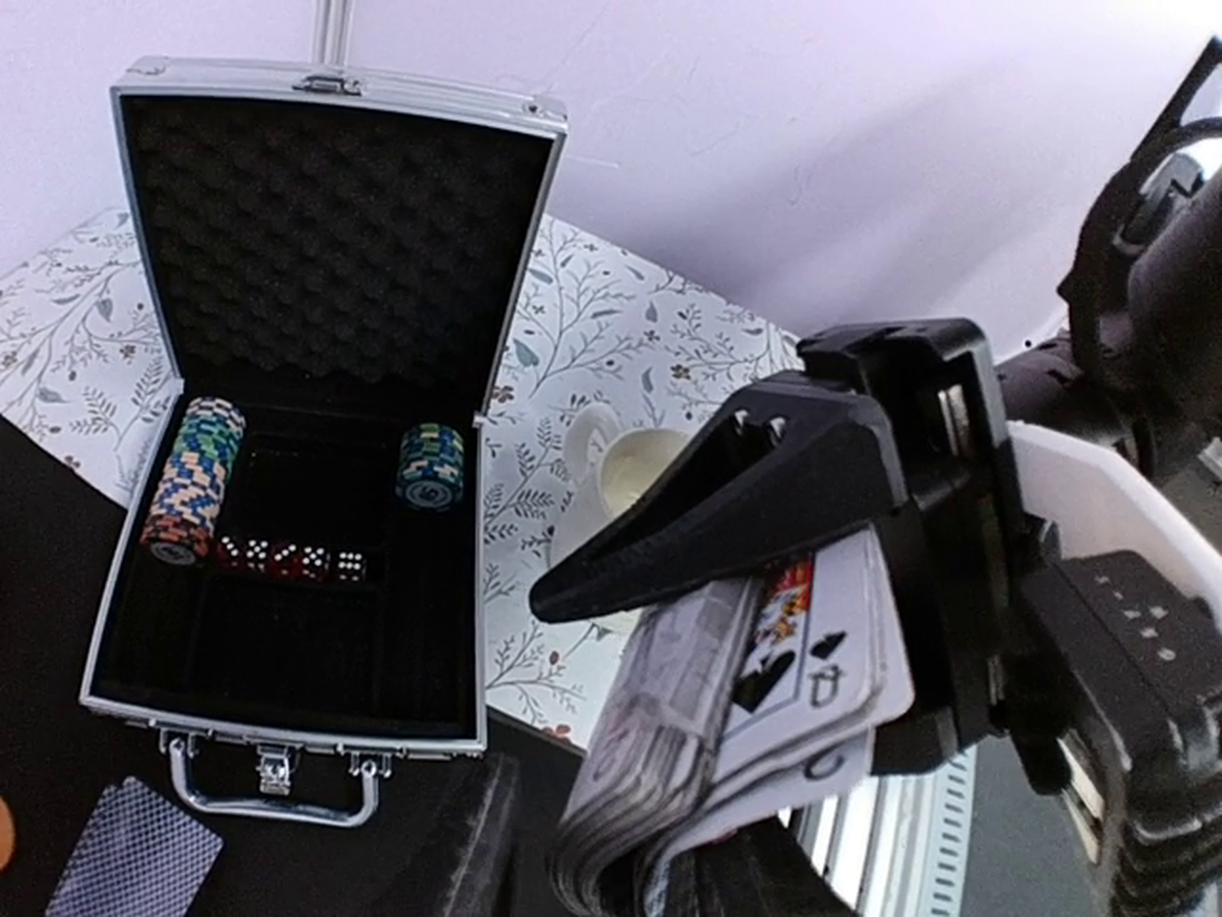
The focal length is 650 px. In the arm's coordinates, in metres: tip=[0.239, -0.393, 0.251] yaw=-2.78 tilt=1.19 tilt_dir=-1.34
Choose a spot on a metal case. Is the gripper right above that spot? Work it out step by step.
Metal case: pixel (159, 77)
Going straight down, the gripper lands at: (607, 780)
Offset right in the picture ≈ -0.199 m
Offset up in the picture ≈ 0.227 m
Picture right, in the arm's axes = (cos(yaw), sin(yaw)) = (cos(-2.78), sin(-2.78)) = (-0.935, -0.354)
Picture up, in the arm's axes = (-sin(yaw), cos(yaw)) = (0.354, -0.935)
Move = offset right * picture right + offset up * picture up = -0.199 * (-0.935, -0.354) + 0.227 * (0.354, -0.935) = (0.266, -0.142) m
New position = tip + move = (0.239, -0.393) + (0.266, -0.142) = (0.505, -0.535) m
Length of the move = sqrt(0.266^2 + (-0.142)^2) = 0.302 m
Lined up (within 0.02 m)? 0.302 >= 0.02, so no
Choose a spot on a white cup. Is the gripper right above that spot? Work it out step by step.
White cup: pixel (613, 463)
Going straight down, the gripper lands at: (607, 780)
Offset right in the picture ≈ 0.053 m
Offset up in the picture ≈ 0.209 m
Picture right, in the arm's axes = (cos(yaw), sin(yaw)) = (cos(-2.78), sin(-2.78)) = (-0.935, -0.354)
Picture up, in the arm's axes = (-sin(yaw), cos(yaw)) = (0.354, -0.935)
Move = offset right * picture right + offset up * picture up = 0.053 * (-0.935, -0.354) + 0.209 * (0.354, -0.935) = (0.024, -0.214) m
New position = tip + move = (0.239, -0.393) + (0.024, -0.214) = (0.263, -0.607) m
Length of the move = sqrt(0.024^2 + (-0.214)^2) = 0.215 m
Lined up (within 0.02 m)? 0.215 >= 0.02, so no
